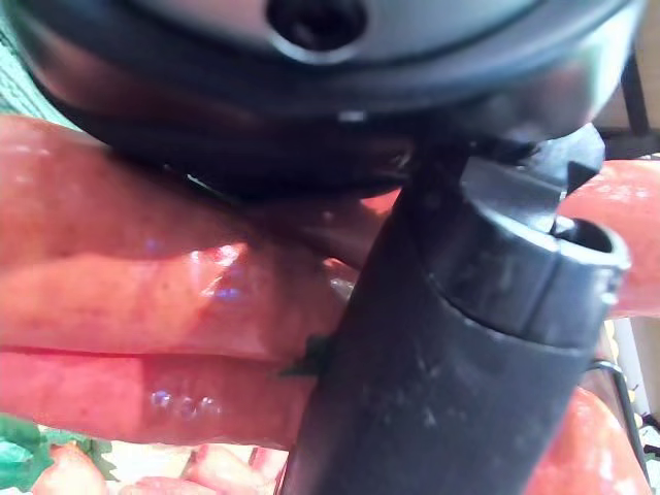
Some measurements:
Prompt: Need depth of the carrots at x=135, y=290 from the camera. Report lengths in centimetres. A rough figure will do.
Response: 6 cm

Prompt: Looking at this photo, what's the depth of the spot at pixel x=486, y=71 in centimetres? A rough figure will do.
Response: 4 cm

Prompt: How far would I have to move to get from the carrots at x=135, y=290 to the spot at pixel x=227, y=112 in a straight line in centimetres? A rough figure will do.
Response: 4 cm

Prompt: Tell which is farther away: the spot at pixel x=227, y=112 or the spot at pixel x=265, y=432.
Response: the spot at pixel x=265, y=432

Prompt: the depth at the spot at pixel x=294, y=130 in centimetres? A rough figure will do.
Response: 5 cm

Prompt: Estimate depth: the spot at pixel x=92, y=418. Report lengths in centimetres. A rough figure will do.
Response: 7 cm

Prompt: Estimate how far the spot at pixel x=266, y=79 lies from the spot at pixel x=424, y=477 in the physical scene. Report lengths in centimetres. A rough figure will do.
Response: 7 cm

